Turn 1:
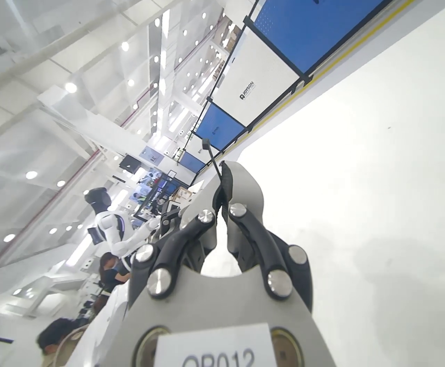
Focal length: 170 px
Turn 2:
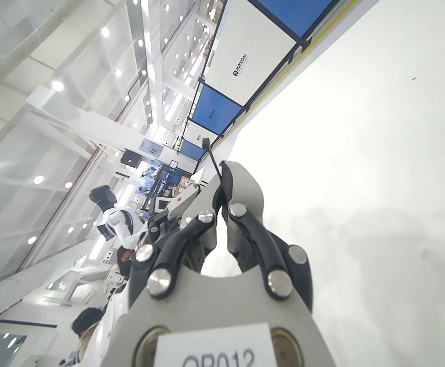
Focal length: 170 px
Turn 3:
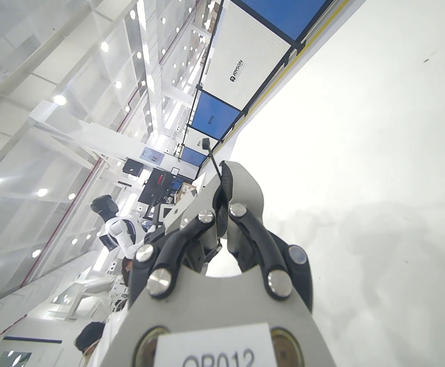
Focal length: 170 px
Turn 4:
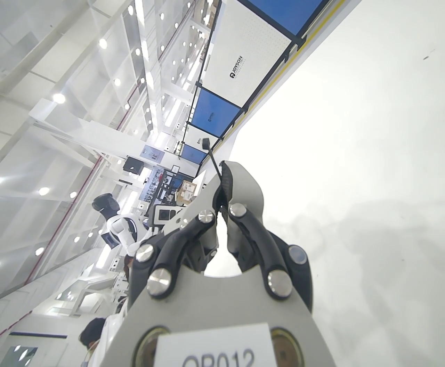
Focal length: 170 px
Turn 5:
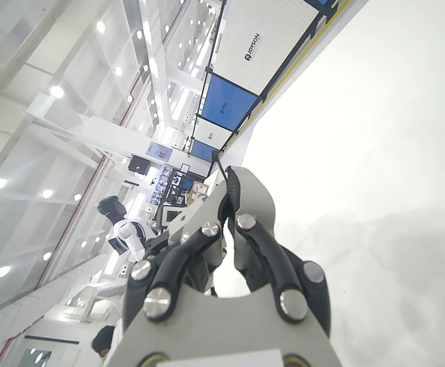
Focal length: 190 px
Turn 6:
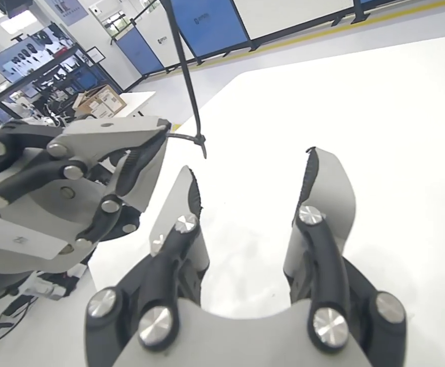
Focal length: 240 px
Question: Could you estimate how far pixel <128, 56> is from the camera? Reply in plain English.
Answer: Pixel <128, 56> has a depth from the camera of 4.672 metres.

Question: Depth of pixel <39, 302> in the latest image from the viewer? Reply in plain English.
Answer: The range from the camera to pixel <39, 302> in the latest image is 1.611 metres.

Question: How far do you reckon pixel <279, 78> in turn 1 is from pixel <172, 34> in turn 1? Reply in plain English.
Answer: The real-world distance between pixel <279, 78> in turn 1 and pixel <172, 34> in turn 1 is approximately 5.244 metres.

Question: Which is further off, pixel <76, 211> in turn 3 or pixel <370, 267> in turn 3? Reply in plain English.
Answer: Measured from the camera, the farther of pixel <76, 211> in turn 3 and pixel <370, 267> in turn 3 is pixel <76, 211> in turn 3.

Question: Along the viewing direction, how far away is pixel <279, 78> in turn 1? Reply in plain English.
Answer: Looking through the camera, pixel <279, 78> in turn 1 is about 2.161 metres away.

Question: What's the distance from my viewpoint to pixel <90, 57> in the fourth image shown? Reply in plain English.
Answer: Pixel <90, 57> in the fourth image shown appears at a camera distance of 4.246 metres.

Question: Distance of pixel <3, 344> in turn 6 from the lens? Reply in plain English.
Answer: Relative to the camera, pixel <3, 344> in turn 6 sits at a depth of 1.573 metres.

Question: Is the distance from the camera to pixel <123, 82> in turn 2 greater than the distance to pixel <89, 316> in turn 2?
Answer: yes

